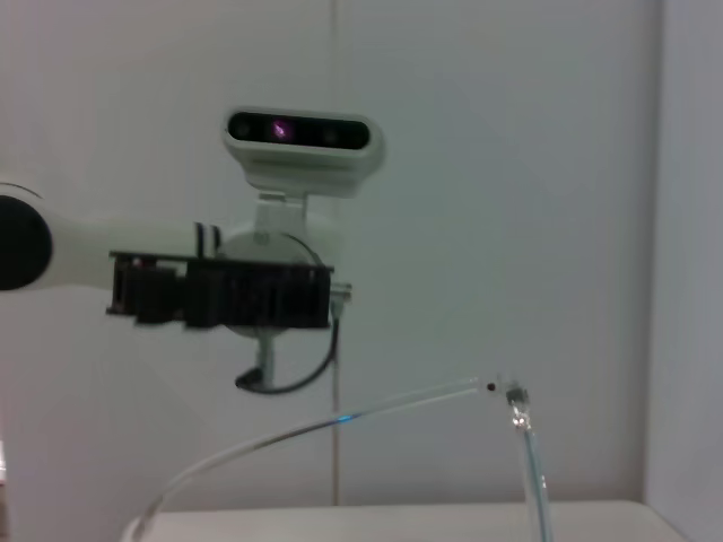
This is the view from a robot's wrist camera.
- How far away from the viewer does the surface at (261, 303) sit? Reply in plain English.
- About 35.1 cm.
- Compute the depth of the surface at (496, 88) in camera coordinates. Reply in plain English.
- Roughly 78.7 cm.
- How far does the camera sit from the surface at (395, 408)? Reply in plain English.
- I'd estimate 83.7 cm.
